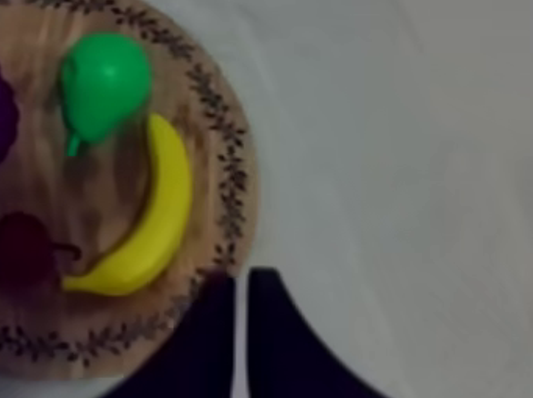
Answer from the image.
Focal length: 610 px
Would a line sliding down from the top of the photo reach the green pear before the yellow banana?
a) yes
b) no
a) yes
Should a gripper that must stay clear of the yellow banana avoid moving left from the small red fruit @ x=19, y=247, as seen by the camera?
a) yes
b) no
b) no
Quick one: tapping the yellow banana to move it nearer the small red fruit @ x=19, y=247. right or left side, as seen in the image?
a) left
b) right
b) right
If the frame stays fixed, which way must the picture move to put the green pear in the centre, left or right?
a) right
b) left
a) right
